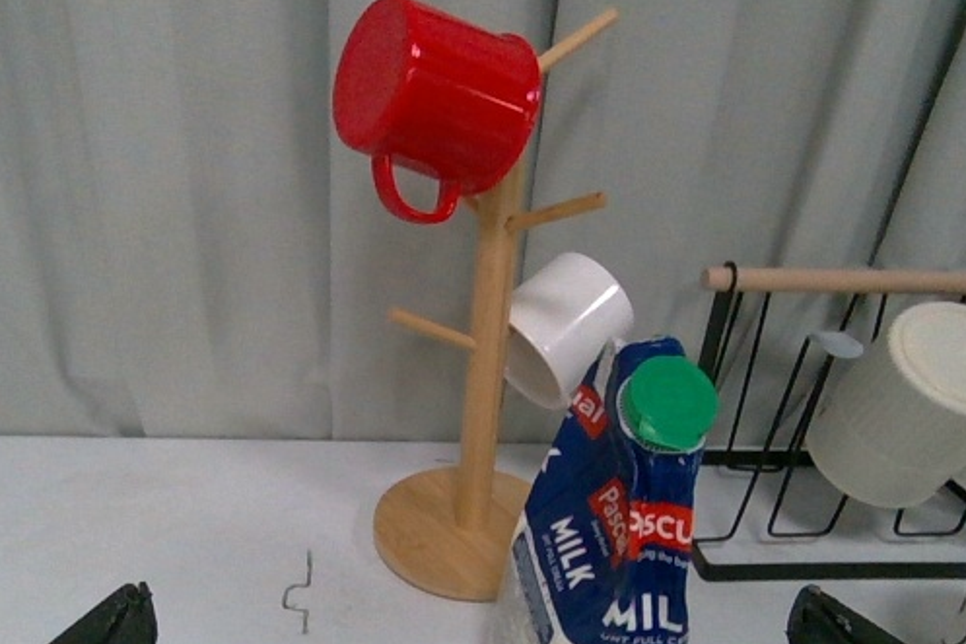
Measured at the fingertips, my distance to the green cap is 17.6 cm.
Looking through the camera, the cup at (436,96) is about 31.4 cm away.
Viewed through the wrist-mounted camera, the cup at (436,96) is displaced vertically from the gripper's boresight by 2.9 cm up.
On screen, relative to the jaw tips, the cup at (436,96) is higher.
